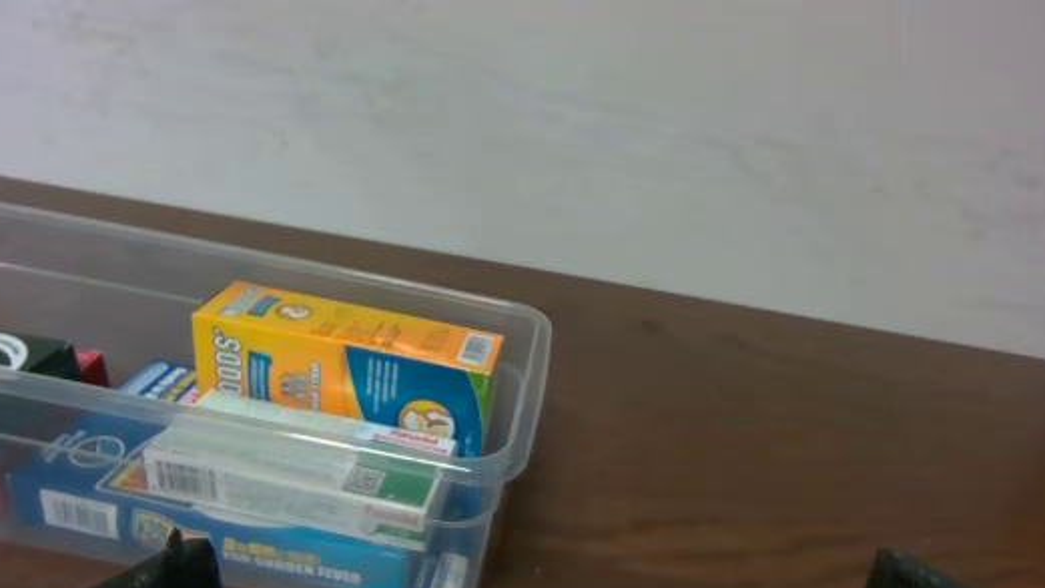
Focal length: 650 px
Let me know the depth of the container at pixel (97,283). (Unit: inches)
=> 13 in
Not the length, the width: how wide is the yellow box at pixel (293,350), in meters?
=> 0.05 m
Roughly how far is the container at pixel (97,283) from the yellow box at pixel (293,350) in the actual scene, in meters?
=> 0.13 m
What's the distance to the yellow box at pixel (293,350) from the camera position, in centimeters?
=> 30 cm
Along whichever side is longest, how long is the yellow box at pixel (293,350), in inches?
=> 6 in
